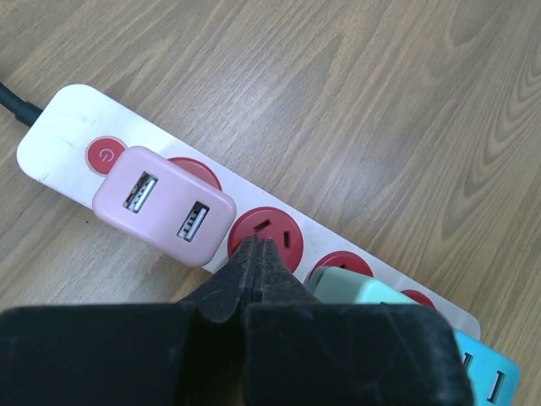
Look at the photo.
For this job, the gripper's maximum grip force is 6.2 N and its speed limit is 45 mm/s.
1. Which one is more in the foreground, the socket at pixel 68,127 or point 366,207? Tell me briefly.
the socket at pixel 68,127
2. Depth of point 350,30 from the viewer? A rough figure will do. Tell me briefly.
0.21 metres.
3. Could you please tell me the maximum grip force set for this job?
6.2 N.
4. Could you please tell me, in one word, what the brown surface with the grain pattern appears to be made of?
Wood.
5. How far is the pink plug at pixel 165,207 from me, looking through this camera? A rough figure will do. Tell me briefly.
Depth: 0.10 metres.
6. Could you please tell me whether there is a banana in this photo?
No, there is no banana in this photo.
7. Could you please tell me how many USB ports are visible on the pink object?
There are two USB ports visible on the pink object.
8. Depth reading at point 48,52? A rough figure will do. Tell me briefly.
Depth: 0.16 metres.
